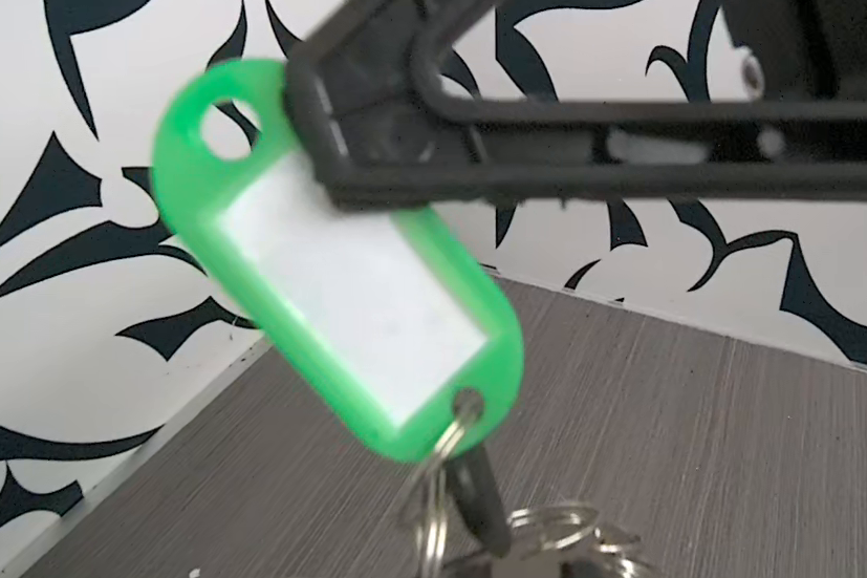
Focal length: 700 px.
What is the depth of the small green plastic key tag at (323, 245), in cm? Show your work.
Actual size ≈ 4.9 cm
Edge pixels: (182, 90), (491, 429)
Size in the image = √((491 − 182)² + (429 − 90)²) = 459 px
Depth = focal length × actual size / size in the image = 700 × 4.9 / 459 = 7.5 cm
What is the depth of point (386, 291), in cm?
7.9
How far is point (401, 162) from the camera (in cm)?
7.5
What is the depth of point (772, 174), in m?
0.072
